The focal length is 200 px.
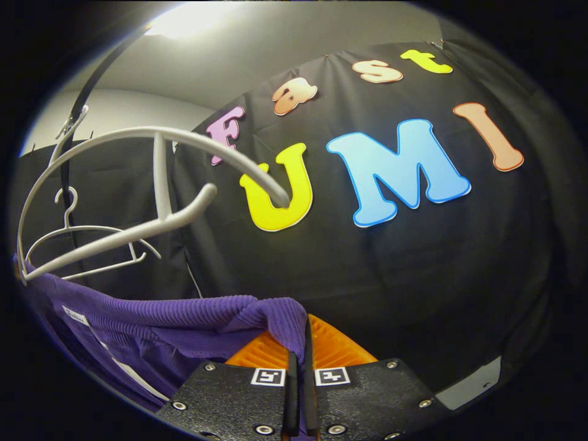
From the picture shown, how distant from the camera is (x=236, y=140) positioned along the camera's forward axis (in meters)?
0.831

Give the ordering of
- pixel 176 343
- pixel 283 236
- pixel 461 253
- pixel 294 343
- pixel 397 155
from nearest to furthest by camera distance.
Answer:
pixel 294 343, pixel 176 343, pixel 461 253, pixel 397 155, pixel 283 236

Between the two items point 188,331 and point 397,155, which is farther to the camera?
point 397,155

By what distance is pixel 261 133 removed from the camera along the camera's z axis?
0.757 meters

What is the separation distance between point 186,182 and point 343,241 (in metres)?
0.931

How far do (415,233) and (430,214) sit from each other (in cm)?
7.1

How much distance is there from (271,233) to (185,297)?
600 mm

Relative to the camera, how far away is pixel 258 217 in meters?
0.688

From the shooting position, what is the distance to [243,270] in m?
0.687

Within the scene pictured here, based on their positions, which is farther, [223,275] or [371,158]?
[223,275]

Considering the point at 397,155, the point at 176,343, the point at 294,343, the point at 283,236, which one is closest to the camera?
the point at 294,343

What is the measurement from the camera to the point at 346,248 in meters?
0.509

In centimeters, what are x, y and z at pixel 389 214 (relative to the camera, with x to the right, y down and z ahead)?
(24.8, -1.8, 46.7)

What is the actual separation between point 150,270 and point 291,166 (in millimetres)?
834

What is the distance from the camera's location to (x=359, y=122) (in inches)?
21.52

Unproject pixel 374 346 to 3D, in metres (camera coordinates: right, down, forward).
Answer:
(0.230, 0.412, 0.421)

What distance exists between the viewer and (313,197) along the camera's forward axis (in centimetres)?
58.8

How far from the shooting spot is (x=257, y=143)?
75.9 centimetres

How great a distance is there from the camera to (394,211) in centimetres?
46.4

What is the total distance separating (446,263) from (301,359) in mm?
496

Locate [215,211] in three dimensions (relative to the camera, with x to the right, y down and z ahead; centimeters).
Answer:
(-34.6, -4.5, 81.4)

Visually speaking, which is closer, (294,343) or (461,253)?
(294,343)

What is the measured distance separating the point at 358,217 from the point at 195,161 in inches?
37.34
